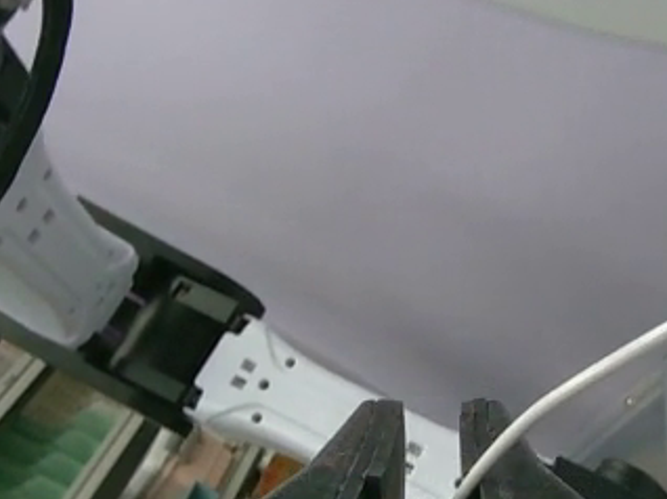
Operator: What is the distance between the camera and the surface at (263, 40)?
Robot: 24.1 inches
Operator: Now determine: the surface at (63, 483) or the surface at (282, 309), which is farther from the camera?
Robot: The surface at (63, 483)
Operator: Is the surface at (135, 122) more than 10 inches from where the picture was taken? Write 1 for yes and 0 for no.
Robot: 1
